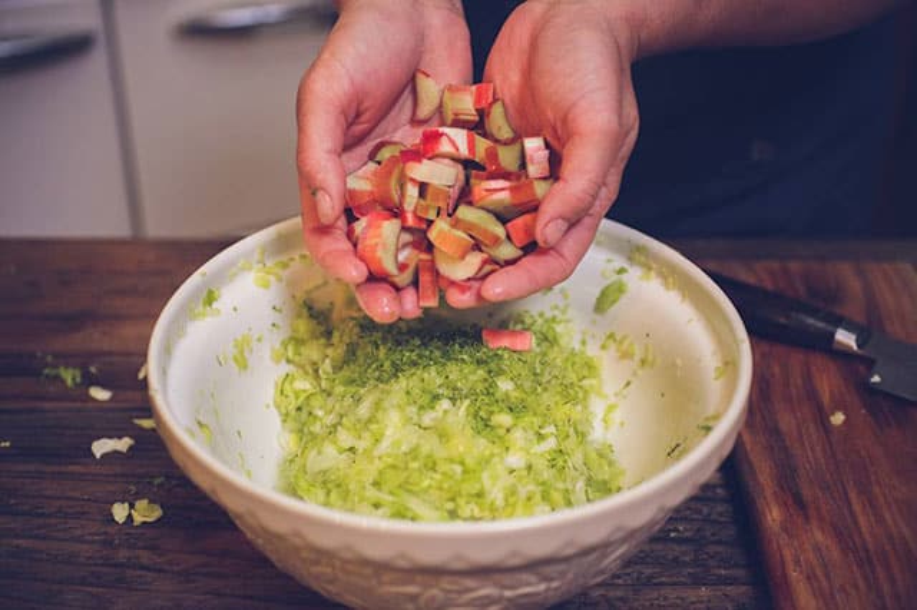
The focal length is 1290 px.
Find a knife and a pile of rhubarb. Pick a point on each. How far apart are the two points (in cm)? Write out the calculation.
Knife: at (824, 334), depth: about 76.3 cm
Pile of rhubarb: at (447, 194), depth: about 66.5 cm
Difference across the image: about 23.5 cm
Depth difference = 76.3 - 66.5 = 9.8 cm
Straight-line distance = sqrt(difference across the image^2 + depth difference^2) = sqrt(23.5^2 + 9.8^2) = 25.5 cm
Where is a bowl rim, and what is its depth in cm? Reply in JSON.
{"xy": [482, 526], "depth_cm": 51.8}
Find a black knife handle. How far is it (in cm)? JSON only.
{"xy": [784, 315], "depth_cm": 77.1}
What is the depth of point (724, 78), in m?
0.908
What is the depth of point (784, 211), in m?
0.965
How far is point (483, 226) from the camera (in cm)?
65.4
